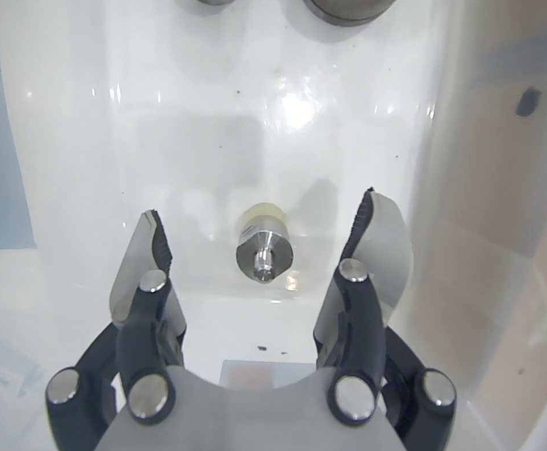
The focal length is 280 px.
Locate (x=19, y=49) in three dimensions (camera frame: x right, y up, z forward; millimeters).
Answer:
(-134, 93, 128)

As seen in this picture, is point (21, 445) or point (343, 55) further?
point (343, 55)

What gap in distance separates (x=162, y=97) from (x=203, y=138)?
0.030 meters

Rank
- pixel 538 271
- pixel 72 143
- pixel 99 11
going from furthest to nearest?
pixel 72 143 → pixel 99 11 → pixel 538 271

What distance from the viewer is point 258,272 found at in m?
0.117

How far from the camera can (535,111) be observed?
0.090 m

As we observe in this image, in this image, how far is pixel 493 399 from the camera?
10.8 centimetres

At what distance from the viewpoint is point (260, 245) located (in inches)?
4.68

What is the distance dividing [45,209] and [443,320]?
0.234 meters

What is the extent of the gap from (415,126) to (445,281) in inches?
3.28

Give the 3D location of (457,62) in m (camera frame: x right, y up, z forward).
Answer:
(0.092, 0.081, 0.129)

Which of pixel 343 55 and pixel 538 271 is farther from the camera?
pixel 343 55

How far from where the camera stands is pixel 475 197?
0.121m

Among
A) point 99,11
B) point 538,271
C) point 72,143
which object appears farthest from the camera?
point 72,143

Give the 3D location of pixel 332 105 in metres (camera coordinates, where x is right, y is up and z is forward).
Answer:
(0.031, 0.064, 0.143)

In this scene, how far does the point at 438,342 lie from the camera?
0.480 feet

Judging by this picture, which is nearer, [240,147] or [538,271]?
[538,271]

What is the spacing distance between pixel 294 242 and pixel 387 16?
0.130 meters

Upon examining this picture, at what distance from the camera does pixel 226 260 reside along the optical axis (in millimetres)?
175

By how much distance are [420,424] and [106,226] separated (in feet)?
0.576

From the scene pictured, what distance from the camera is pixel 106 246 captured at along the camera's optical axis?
0.170 metres

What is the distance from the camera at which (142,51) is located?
13.2 cm

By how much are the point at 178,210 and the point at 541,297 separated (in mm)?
168
